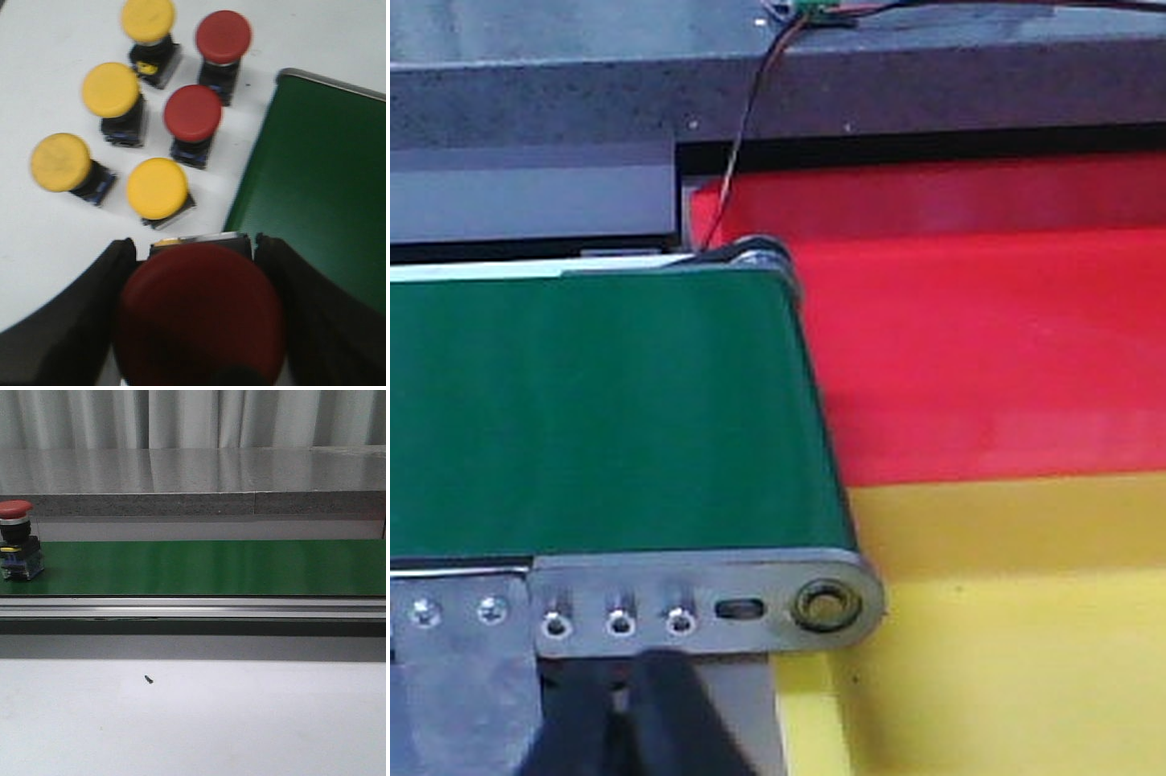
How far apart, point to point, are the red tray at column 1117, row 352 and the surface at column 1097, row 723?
approx. 8.3 inches
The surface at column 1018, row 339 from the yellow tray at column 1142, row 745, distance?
approx. 8.7 inches
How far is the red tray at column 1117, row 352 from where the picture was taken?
approx. 20.1 inches
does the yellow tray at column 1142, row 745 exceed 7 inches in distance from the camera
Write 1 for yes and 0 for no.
1
